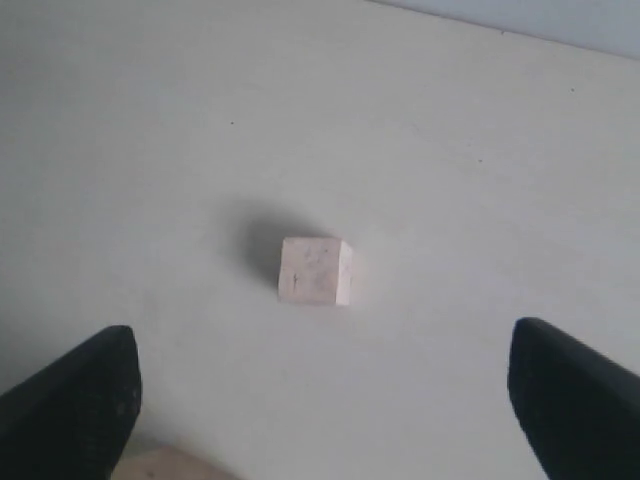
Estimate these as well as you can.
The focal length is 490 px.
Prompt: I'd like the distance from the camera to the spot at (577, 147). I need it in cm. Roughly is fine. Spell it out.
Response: thirty-three centimetres

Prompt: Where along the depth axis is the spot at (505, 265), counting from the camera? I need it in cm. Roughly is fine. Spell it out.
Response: thirty-two centimetres

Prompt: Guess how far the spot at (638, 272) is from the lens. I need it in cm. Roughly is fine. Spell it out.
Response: thirty centimetres

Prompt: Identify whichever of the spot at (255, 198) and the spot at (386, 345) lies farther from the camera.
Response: the spot at (255, 198)

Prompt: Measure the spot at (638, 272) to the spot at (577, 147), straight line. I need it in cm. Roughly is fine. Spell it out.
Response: nine centimetres

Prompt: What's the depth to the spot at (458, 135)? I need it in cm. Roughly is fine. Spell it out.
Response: thirty-six centimetres

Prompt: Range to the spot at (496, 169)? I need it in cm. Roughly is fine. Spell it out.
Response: thirty-four centimetres

